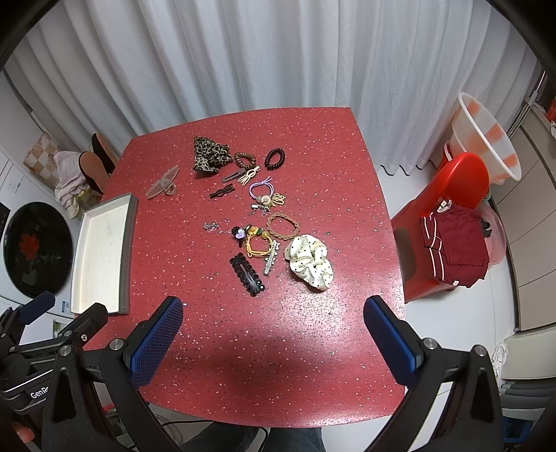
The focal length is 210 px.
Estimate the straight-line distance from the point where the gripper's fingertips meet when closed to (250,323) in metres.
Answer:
0.227

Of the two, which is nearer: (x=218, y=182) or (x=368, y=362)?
(x=368, y=362)

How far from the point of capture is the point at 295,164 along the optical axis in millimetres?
448

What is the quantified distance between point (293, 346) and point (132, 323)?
0.321 m

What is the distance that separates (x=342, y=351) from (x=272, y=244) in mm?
215

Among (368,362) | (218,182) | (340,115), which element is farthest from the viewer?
(340,115)

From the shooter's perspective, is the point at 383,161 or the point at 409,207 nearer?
the point at 409,207

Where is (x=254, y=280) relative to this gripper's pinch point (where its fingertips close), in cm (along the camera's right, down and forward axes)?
(-3.1, 3.5, 22.2)

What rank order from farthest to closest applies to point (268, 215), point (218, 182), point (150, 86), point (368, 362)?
point (150, 86), point (218, 182), point (268, 215), point (368, 362)

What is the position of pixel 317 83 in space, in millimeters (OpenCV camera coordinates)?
(159, -551, 609)

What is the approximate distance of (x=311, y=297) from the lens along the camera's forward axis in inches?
13.26

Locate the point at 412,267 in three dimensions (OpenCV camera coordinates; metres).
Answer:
(0.645, 0.138, 0.827)

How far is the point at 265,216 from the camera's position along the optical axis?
0.404 metres

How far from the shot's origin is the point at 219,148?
451 mm

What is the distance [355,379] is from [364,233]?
0.260 meters

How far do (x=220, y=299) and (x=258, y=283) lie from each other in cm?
7.3

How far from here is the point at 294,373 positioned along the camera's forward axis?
289 millimetres

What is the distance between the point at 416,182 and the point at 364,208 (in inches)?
39.75

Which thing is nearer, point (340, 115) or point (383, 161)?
point (340, 115)

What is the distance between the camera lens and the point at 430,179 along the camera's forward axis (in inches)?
41.12

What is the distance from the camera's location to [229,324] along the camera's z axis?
33.0 centimetres

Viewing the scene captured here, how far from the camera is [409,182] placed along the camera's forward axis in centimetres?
107.1

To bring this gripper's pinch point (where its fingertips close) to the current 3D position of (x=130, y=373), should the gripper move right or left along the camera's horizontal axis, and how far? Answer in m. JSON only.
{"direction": "left", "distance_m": 0.055}

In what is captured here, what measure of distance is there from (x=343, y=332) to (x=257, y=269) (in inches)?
7.08

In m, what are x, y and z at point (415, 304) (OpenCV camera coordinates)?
(0.665, 0.311, 0.804)

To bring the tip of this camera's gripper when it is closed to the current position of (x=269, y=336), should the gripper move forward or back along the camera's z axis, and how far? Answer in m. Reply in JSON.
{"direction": "forward", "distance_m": 0.188}

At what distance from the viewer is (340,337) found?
305mm
